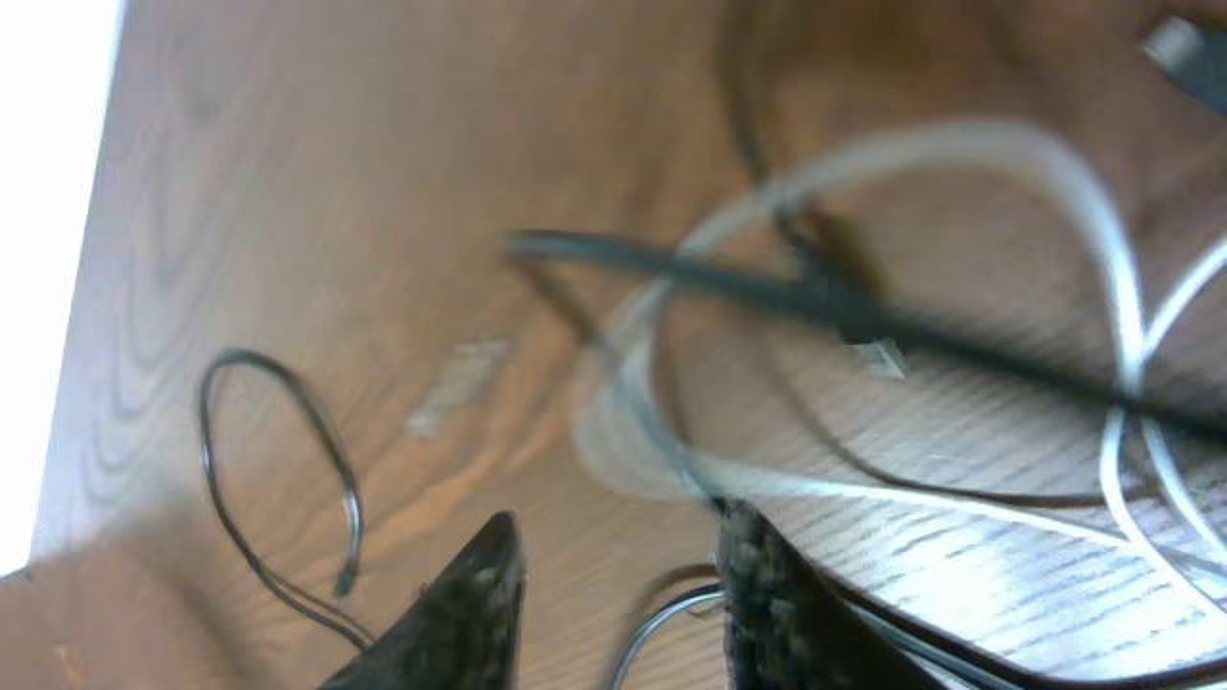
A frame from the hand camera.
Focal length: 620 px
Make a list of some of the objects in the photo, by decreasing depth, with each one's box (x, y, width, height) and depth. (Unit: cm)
1. white cable: [573, 123, 654, 496]; 22.7 cm
2. black cable: [715, 0, 111, 274]; 17.4 cm
3. black cable: [508, 230, 719, 215]; 17.3 cm
4. white cable: [1143, 242, 84, 318]; 12.8 cm

